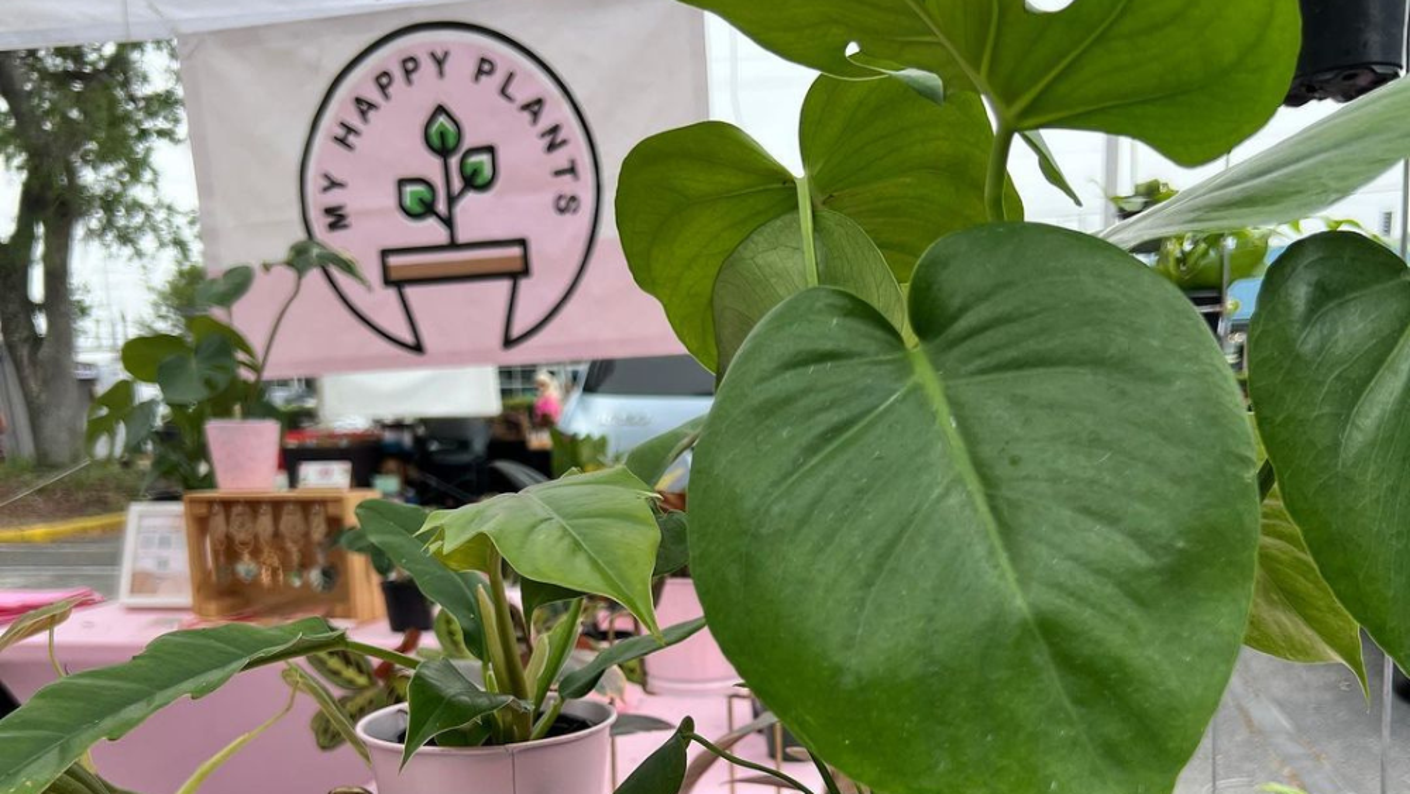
**Compare the wooden display stand with the pink plant pot near 690,653 and say which is bigger.**
wooden display stand

**From this vantage point, how far off is the pink plant pot near 690,653? [cm]**
203

**The potted plant near 206,389 — how long is it? [cm]**
46

